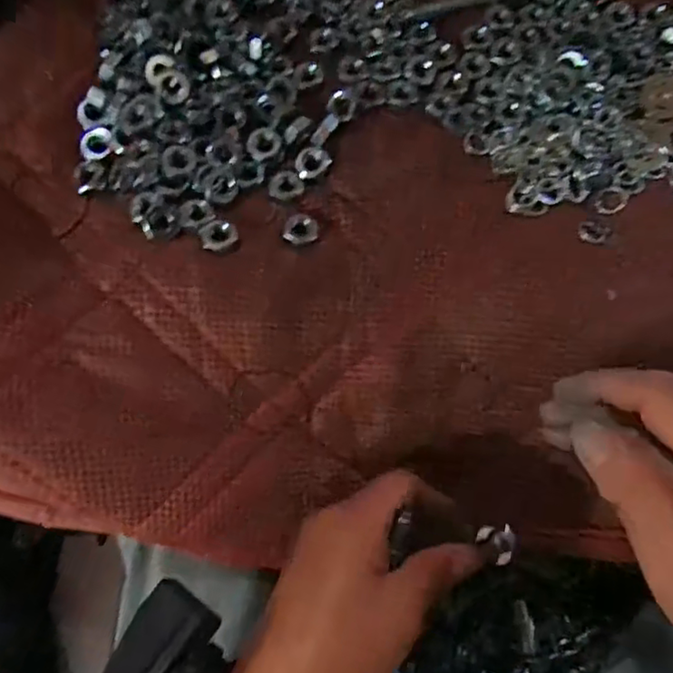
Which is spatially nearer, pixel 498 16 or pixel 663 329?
pixel 663 329

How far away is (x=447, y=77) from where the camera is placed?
0.321 m

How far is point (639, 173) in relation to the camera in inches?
12.10

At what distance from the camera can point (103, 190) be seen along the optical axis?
0.297 m

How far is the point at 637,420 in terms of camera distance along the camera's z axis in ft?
0.747

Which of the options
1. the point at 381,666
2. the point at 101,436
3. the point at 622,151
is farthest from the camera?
the point at 622,151

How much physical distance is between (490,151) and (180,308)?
173 mm

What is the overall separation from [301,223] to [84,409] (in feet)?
0.435

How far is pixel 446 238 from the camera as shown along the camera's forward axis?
30.1 centimetres

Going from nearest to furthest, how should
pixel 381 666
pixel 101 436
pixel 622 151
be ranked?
pixel 381 666 < pixel 101 436 < pixel 622 151

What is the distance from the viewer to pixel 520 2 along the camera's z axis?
1.108ft

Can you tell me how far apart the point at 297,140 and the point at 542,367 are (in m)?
0.164

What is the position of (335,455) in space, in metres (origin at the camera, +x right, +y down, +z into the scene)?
(-0.001, 0.059, 0.302)

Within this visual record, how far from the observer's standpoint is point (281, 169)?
304 millimetres

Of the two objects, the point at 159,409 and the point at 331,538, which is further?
the point at 159,409

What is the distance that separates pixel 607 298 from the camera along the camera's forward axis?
0.291m

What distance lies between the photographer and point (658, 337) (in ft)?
0.954

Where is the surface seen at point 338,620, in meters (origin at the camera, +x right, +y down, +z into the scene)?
(0.001, 0.111, 0.238)

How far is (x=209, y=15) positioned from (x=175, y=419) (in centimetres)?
20.6

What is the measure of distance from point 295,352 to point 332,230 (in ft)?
0.204

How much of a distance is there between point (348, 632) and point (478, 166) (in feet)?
0.733

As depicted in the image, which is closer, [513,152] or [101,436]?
[101,436]

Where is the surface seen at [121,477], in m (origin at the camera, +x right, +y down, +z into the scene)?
(-0.099, 0.065, 0.282)
